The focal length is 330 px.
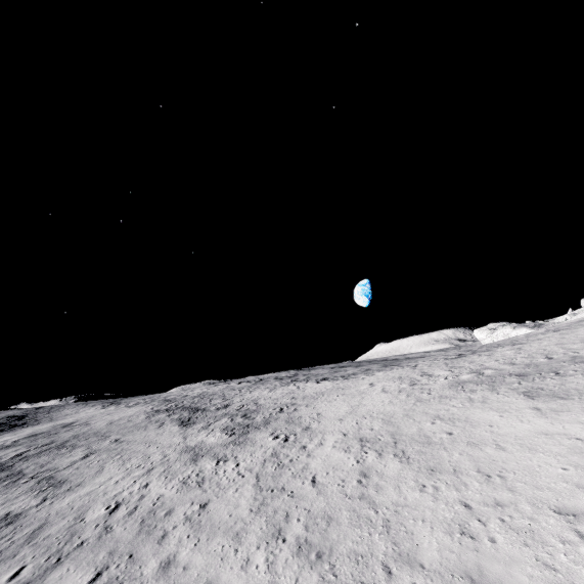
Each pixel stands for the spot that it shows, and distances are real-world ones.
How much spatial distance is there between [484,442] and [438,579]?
647cm

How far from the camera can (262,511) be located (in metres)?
11.5

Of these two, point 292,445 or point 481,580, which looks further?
point 292,445

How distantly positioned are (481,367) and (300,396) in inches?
655

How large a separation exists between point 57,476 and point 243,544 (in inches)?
719

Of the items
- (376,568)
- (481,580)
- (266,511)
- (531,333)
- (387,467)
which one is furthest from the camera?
(531,333)

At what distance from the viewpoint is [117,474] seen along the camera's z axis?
19.1 m

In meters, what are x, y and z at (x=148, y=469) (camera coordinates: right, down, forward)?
(-8.49, 10.64, 18.72)

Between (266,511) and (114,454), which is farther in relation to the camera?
(114,454)

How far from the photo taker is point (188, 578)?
8.99 m

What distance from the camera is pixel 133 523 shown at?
41.9 ft

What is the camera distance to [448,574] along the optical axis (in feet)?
23.2

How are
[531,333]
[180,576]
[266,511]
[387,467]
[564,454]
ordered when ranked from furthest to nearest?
[531,333] > [387,467] > [266,511] > [564,454] > [180,576]

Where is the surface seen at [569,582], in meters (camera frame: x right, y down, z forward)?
(5.31, 5.61, 6.18)

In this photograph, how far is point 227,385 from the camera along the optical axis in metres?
73.5

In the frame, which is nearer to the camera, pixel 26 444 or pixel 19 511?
pixel 19 511

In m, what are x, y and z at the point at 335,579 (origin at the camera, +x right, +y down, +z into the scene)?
(1.07, 7.08, 7.74)

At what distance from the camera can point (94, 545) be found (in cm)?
1173

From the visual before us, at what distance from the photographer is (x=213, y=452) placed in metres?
19.5

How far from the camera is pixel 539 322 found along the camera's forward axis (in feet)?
205

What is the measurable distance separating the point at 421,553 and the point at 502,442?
5945mm

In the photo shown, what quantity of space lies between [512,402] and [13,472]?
108ft

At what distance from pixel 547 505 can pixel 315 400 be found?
20.9m
